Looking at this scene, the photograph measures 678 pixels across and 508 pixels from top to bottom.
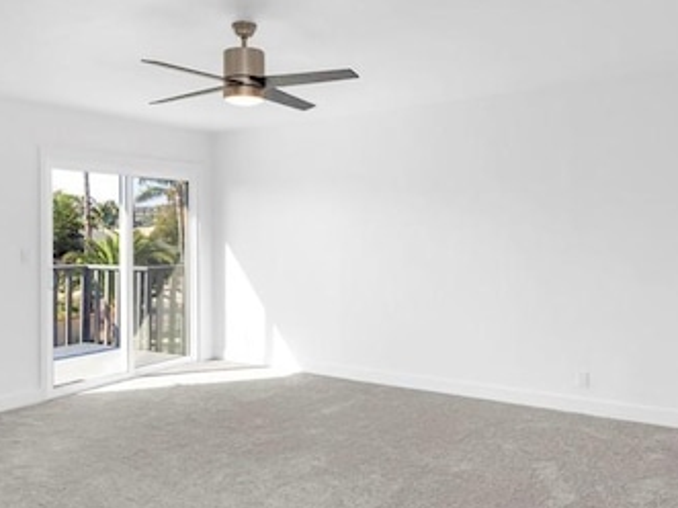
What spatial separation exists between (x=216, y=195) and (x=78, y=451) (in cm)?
347

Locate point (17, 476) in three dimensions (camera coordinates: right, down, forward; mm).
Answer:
(-1785, 1230, 3773)

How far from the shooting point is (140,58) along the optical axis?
13.1 ft

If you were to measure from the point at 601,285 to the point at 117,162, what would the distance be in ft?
13.5

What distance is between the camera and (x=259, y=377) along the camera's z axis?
630 centimetres

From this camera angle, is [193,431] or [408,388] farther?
[408,388]

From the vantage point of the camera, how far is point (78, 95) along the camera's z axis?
501cm

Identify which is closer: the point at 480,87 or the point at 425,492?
the point at 425,492

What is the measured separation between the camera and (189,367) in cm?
677

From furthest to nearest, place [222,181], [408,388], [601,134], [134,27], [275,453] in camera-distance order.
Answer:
[222,181]
[408,388]
[601,134]
[275,453]
[134,27]

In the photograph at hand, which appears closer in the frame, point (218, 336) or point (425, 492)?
point (425, 492)

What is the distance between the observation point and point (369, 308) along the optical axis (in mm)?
6165

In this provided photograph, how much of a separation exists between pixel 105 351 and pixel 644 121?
17.3 feet

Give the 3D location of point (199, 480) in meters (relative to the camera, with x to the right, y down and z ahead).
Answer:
(-0.76, 1.23, 3.74)

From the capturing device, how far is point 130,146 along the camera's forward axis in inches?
241

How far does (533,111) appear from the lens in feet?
17.1

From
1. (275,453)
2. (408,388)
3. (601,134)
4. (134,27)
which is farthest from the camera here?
(408,388)

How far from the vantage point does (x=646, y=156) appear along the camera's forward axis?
4.80 metres

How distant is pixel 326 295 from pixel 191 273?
1.53 metres

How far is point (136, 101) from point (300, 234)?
2.05 m

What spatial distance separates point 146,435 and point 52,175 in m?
2.35

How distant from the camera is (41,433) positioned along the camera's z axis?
15.1 feet

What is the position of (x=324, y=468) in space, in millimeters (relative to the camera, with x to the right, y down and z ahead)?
(-86, 1216, 3936)
